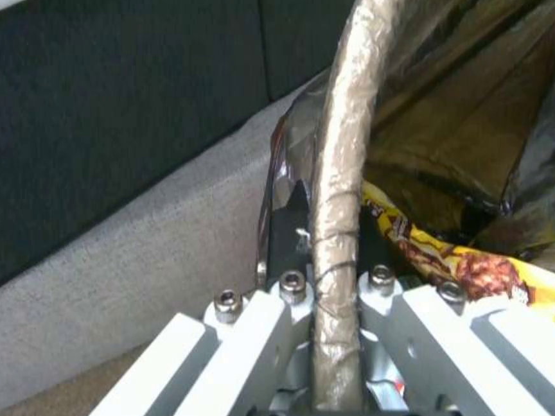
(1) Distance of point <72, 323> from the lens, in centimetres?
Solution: It's roughly 32.1 cm from the lens.
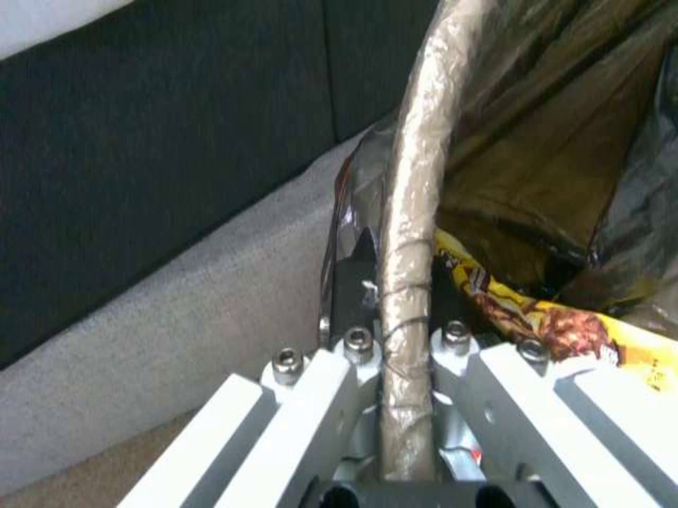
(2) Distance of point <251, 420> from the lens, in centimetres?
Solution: It's roughly 8.2 cm from the lens.
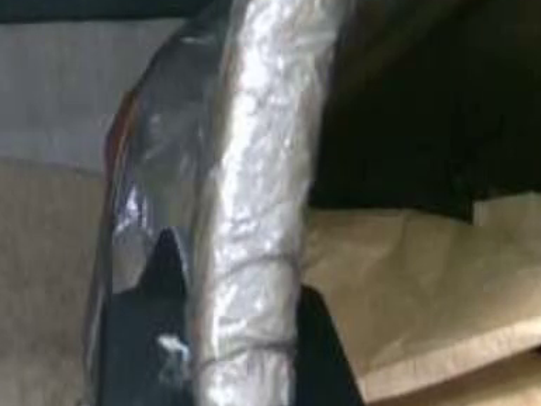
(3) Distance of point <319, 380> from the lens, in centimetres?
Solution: It's roughly 11.8 cm from the lens.
